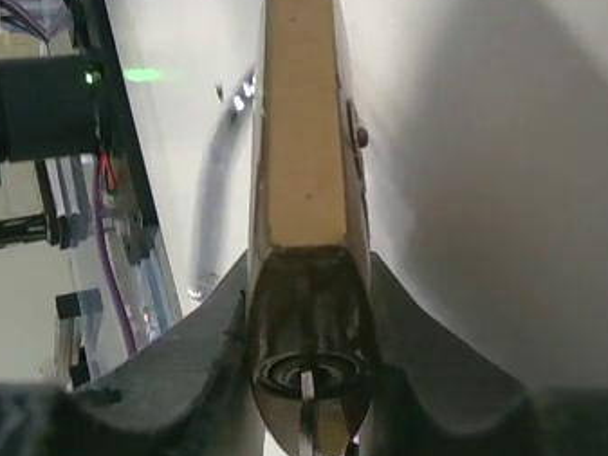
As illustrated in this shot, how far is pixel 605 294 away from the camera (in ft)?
0.329

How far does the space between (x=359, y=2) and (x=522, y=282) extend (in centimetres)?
7.0

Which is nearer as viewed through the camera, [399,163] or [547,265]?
[547,265]

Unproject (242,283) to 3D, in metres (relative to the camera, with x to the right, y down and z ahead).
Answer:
(-0.010, 0.009, 0.120)

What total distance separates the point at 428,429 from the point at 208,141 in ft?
0.691

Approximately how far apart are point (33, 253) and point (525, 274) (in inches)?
104.85

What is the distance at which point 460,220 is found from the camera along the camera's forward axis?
12.8cm

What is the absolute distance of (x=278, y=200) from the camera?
0.076 meters

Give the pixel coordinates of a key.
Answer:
[311,413]

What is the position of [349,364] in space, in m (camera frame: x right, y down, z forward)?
(0.006, 0.017, 0.088)

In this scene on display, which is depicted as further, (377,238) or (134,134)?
(134,134)

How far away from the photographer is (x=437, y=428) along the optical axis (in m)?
0.061

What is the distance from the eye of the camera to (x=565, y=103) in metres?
0.100

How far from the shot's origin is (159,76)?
0.317 m

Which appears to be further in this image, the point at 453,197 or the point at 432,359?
the point at 453,197

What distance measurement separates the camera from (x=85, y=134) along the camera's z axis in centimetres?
41.4

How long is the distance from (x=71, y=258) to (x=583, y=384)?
811 millimetres

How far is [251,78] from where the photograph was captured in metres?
0.212
